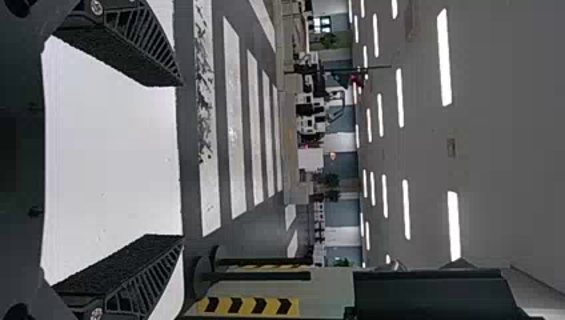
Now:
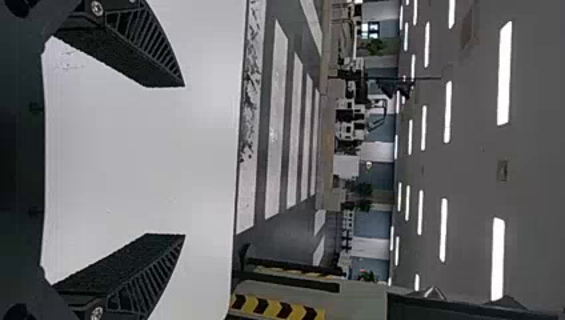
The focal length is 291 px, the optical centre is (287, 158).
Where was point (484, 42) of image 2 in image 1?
[425, 29]
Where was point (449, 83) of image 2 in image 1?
[399, 70]
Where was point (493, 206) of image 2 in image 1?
[447, 181]
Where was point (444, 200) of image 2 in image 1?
[404, 182]
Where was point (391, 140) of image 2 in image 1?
[352, 130]
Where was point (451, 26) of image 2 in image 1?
[395, 15]
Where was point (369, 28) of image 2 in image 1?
[321, 23]
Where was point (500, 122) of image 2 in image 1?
[445, 102]
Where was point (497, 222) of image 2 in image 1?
[451, 194]
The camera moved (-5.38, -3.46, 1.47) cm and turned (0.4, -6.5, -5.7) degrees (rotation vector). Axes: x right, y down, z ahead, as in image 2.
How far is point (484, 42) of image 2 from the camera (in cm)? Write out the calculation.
Match in image 1: (425, 29)
Lens distortion: small
Corrected for the turn = (425, 29) rotated by (-0.4, 6.5, 5.7) degrees = (481, 40)
Disparity in x = 481 - 484 = -3 px, too small to triangulate
Depth ~ 425.0 cm
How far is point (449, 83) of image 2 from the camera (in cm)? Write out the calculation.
Match in image 1: (399, 70)
Lens distortion: small
Corrected for the turn = (399, 70) rotated by (-0.4, 6.5, 5.7) degrees = (447, 81)
Disparity in x = 447 - 449 = -2 px, too small to triangulate
Depth ~ 574.9 cm
